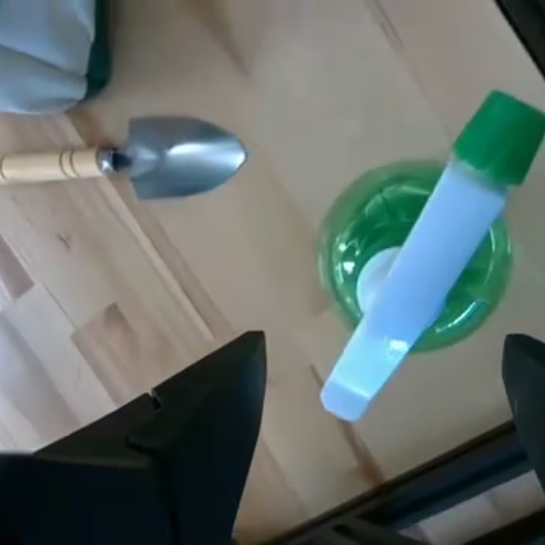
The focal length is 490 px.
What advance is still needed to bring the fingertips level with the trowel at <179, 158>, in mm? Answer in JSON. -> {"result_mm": 191}
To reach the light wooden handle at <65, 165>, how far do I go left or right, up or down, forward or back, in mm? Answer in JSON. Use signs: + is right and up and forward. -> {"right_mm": -169, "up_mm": 20, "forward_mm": 189}
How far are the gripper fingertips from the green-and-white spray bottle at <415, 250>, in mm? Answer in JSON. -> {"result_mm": 26}
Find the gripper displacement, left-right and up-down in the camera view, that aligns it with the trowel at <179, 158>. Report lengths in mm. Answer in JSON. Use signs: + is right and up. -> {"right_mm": -103, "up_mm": 23}
